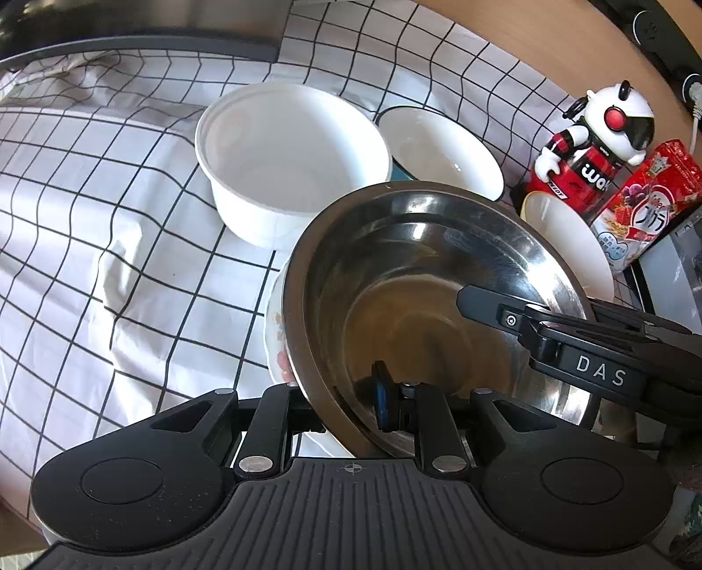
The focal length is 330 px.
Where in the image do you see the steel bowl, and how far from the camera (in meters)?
(421, 307), 0.187 meters

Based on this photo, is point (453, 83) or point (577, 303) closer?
point (577, 303)

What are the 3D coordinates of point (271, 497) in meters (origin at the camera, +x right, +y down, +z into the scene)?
(-0.015, 0.039, 0.050)

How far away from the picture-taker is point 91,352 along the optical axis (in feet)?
0.581

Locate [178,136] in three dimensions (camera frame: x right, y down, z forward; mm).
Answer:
(-147, -129, 229)

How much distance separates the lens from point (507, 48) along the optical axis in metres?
0.292

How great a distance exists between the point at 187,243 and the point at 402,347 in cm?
17.8

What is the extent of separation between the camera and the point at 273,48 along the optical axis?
23.7 centimetres

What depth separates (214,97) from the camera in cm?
31.5

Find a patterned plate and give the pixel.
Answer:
[276,337]

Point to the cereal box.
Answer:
[649, 206]

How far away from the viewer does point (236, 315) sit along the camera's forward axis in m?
0.225

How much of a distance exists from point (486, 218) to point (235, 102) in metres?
0.204

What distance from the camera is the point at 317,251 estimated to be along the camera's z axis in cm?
13.7

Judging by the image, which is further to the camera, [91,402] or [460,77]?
[460,77]

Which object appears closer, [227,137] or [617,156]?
[227,137]

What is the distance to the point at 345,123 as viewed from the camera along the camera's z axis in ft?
0.831

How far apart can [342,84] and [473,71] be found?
0.172 m

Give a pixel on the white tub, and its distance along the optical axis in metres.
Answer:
(289, 158), 0.288 metres

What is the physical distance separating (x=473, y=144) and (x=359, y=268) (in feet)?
0.797

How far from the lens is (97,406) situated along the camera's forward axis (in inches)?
6.42
